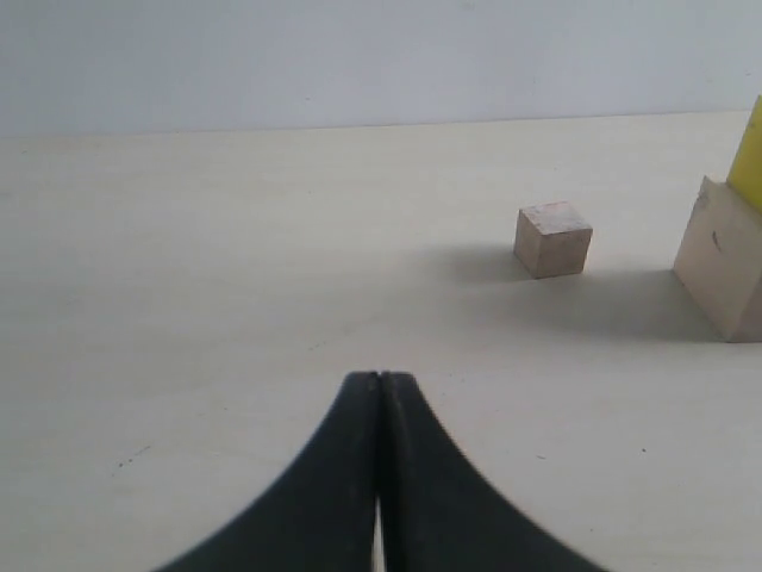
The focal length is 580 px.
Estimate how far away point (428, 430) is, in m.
0.092
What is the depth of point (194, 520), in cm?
28.6
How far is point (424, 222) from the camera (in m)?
0.502
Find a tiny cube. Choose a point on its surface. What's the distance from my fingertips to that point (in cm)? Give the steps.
Where the fingertips would meet: at (387, 415), depth ≈ 12.0 cm
Tiny cube: at (553, 238), depth ≈ 41.7 cm
Ahead = object depth - fingertip depth = 41.7 - 12.0 = 29.7 cm
Right of the fingertips ≈ 12.2 cm
Down from the fingertips ≈ -4.7 cm
Total distance = √(ahead² + right² + down²) = √(29.7² + 12.2² + (-4.7)²) = 32.5 cm
